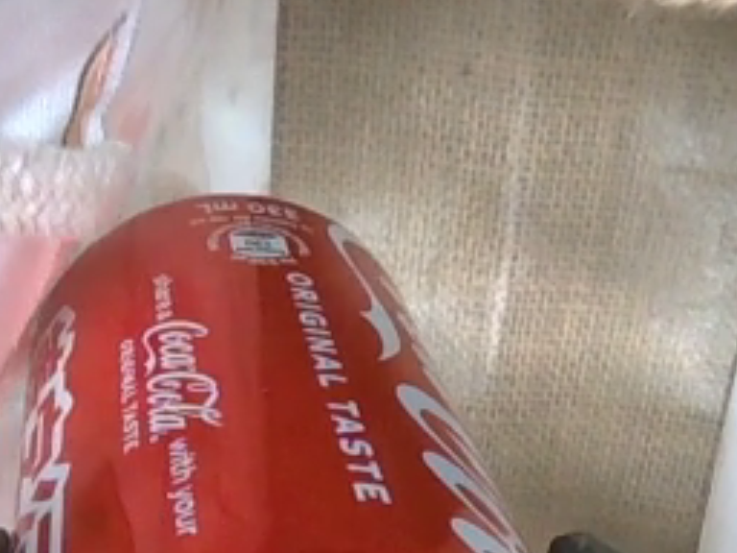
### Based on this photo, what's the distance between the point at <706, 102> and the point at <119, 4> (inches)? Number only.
6.4

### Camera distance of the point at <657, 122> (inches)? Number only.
10.1

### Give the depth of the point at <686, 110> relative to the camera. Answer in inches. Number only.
10.1

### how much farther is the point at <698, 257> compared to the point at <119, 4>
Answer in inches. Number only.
5.5

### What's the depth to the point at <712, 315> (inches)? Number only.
10.7

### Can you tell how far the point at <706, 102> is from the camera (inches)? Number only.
10.0

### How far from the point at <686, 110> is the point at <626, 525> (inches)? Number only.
4.2

